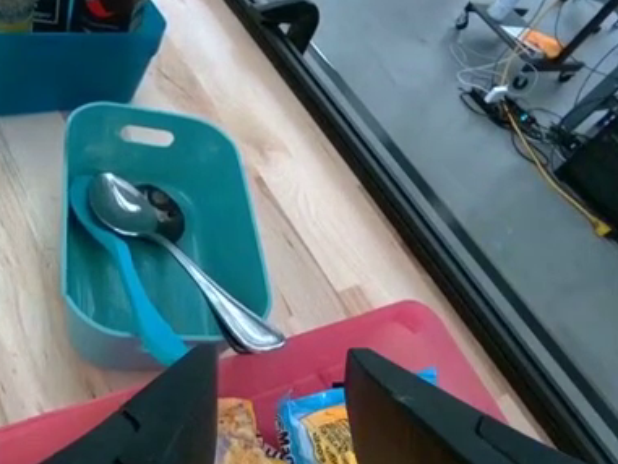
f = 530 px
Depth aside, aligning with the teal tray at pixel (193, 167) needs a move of 0.04 m to the left and 0.00 m up.
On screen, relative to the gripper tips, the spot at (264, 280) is higher.
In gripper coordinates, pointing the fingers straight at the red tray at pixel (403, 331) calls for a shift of 0.08 m to the right and 0.08 m down.
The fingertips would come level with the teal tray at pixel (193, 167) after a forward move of 0.26 m.
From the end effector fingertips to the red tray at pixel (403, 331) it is 0.21 m.
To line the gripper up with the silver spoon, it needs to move 0.08 m to the left.
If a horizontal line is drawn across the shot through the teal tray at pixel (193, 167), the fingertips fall below it.
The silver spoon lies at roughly 0.32 m from the camera.
